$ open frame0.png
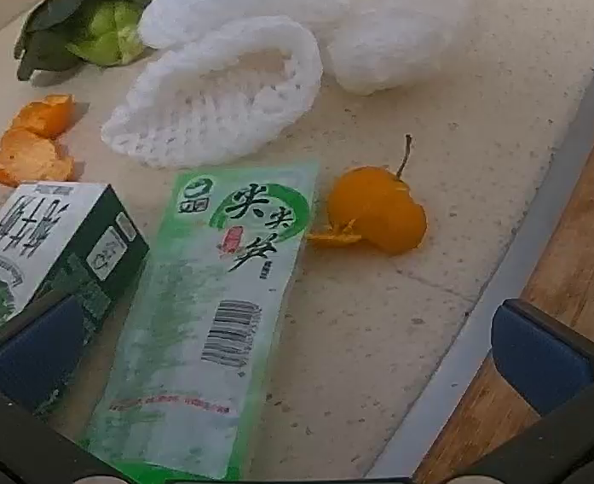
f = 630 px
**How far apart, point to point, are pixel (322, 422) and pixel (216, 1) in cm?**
17

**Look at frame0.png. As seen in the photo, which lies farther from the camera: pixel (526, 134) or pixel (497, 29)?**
pixel (497, 29)

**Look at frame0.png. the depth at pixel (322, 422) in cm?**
21

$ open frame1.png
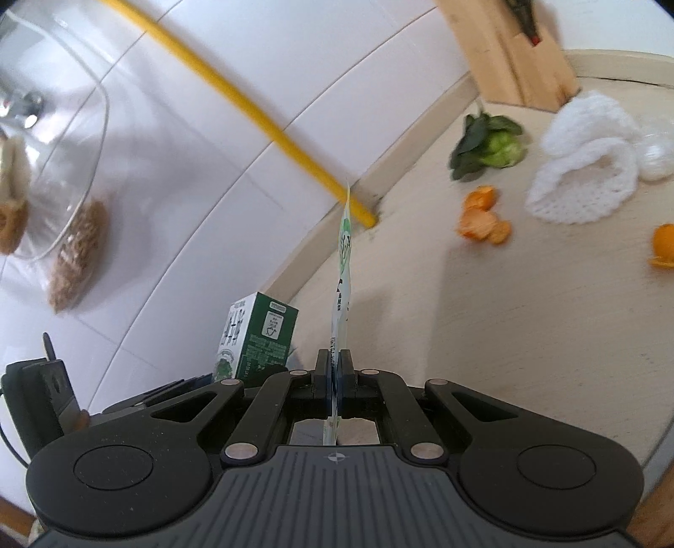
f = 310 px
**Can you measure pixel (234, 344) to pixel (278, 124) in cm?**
29

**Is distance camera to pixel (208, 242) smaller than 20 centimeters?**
no

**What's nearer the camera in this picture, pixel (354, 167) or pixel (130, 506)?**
pixel (130, 506)

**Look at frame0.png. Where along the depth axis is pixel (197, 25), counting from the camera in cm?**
26

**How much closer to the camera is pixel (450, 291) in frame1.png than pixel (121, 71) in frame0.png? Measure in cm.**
11

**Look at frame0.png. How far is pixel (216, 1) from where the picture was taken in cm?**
25

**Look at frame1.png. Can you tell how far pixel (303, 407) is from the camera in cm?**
9

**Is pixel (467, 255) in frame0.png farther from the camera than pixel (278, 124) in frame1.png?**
no

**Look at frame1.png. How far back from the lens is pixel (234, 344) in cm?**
22

